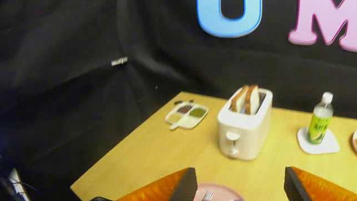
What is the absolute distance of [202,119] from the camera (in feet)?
2.511

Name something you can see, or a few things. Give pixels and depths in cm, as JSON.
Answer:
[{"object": "light wooden table", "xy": [267, 179], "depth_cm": 41.1}, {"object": "white toaster", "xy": [244, 125], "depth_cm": 43.1}, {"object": "green bottle", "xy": [321, 120], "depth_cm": 40.2}, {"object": "divided condiment dish", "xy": [187, 115], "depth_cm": 78.3}]

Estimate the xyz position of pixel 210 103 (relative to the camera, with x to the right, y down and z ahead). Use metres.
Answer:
(0.154, 0.014, 0.891)

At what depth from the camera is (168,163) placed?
1.826 feet

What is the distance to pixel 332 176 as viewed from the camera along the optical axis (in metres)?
0.326

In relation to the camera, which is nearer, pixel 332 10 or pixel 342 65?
pixel 332 10

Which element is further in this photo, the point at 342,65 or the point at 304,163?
the point at 342,65

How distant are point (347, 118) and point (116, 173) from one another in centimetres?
99.2

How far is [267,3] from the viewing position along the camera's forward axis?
0.546 m

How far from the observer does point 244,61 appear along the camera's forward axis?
73.5 cm

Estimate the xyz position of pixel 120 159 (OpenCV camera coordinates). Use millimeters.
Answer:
(-221, 230, 602)

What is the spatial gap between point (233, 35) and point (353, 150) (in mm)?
696

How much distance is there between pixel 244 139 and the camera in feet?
1.479

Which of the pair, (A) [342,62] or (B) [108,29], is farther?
(B) [108,29]

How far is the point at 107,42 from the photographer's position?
0.863m

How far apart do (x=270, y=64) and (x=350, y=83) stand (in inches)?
14.49

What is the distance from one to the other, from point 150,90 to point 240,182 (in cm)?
80.3

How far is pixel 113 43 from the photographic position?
2.930ft
